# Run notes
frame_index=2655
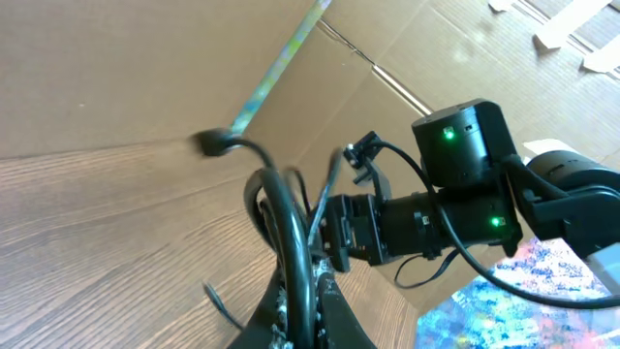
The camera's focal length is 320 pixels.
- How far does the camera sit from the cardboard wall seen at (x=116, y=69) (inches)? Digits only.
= 21.5
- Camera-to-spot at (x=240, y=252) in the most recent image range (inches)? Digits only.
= 26.5
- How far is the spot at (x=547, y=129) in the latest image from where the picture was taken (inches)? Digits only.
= 28.3
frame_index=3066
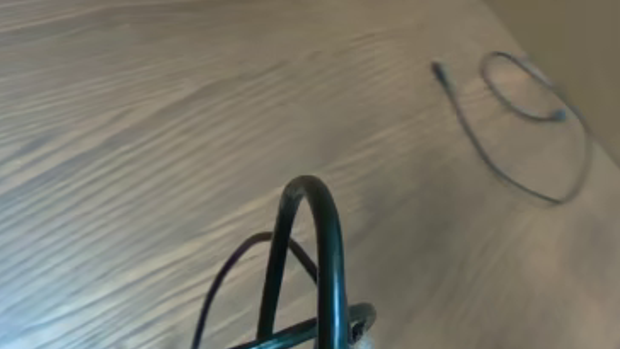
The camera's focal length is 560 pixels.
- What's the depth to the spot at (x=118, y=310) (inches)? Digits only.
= 15.2
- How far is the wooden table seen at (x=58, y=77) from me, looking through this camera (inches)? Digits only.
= 18.0
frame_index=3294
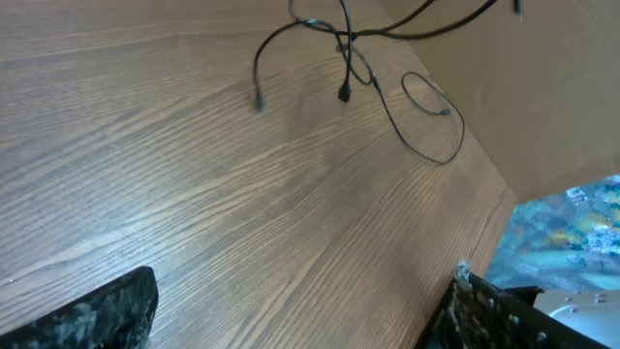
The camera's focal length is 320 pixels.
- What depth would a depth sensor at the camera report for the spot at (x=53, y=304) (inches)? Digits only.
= 10.9
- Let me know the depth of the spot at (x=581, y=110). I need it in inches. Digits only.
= 27.4
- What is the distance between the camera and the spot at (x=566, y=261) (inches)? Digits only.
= 33.1
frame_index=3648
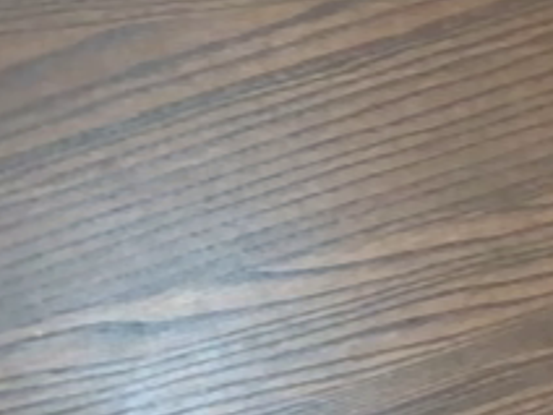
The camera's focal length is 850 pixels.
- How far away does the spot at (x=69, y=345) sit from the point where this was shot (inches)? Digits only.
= 13.3
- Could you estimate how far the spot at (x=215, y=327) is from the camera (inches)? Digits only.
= 13.9
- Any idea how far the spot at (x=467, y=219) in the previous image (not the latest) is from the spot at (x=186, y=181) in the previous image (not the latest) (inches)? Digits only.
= 23.0
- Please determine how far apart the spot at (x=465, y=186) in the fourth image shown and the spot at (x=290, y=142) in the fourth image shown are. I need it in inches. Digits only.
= 3.4
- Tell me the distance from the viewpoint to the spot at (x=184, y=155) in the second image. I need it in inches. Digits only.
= 18.8
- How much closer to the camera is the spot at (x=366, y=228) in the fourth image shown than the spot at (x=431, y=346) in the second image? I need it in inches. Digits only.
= 4.6
